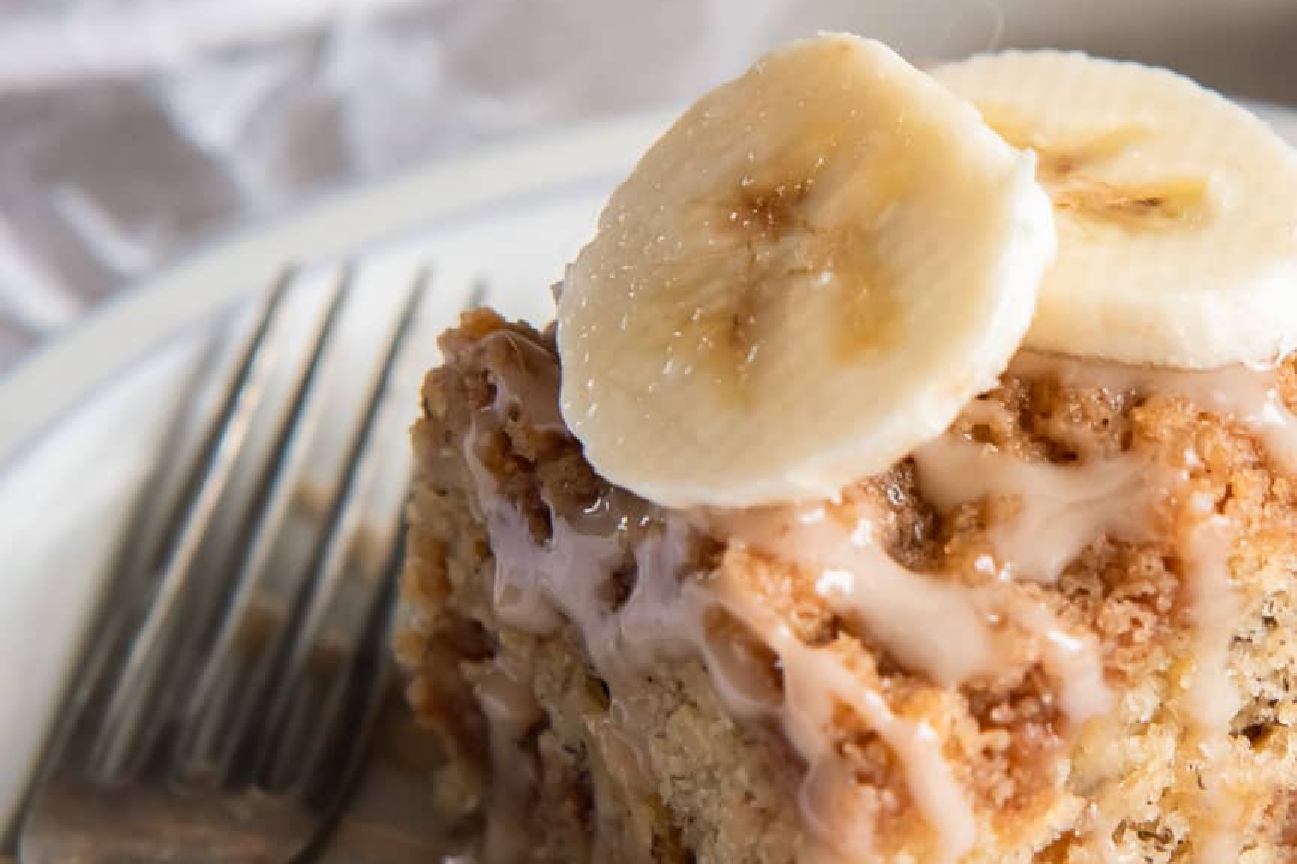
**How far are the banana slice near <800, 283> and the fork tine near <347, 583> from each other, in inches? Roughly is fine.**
3 inches

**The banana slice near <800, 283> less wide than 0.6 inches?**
no

